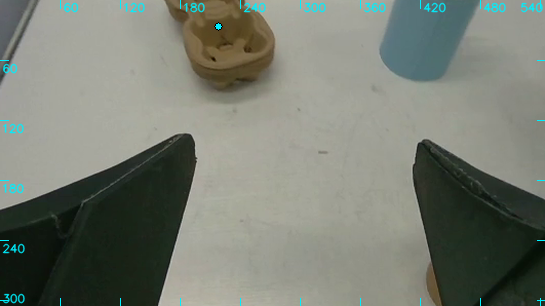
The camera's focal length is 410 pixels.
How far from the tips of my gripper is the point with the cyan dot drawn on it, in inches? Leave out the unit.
15.9
